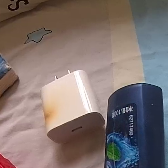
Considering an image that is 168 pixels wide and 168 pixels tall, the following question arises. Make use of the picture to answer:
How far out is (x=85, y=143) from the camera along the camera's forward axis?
0.14m

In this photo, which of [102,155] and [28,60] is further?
[28,60]

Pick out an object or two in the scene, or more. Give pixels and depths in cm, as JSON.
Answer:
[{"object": "charger", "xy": [71, 107], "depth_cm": 13.7}]

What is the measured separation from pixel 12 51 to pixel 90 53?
0.11 meters

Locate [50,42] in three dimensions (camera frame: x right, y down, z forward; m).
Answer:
(-0.039, -0.049, 0.226)

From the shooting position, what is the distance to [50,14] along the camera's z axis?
0.27m

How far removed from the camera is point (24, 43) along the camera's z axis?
243 millimetres

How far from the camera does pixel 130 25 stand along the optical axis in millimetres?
210

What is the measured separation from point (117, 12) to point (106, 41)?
53 mm

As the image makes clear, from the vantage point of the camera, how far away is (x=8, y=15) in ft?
0.93

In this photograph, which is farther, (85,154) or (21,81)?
(21,81)

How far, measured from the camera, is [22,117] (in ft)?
0.58

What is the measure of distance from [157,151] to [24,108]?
128mm

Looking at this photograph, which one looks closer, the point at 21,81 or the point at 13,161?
the point at 13,161

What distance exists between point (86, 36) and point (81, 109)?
108 millimetres

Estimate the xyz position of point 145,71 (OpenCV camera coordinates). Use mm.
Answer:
(52, -12, 168)

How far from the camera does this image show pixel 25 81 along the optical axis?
20.1 centimetres

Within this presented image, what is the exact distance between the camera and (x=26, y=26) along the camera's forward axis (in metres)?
0.27
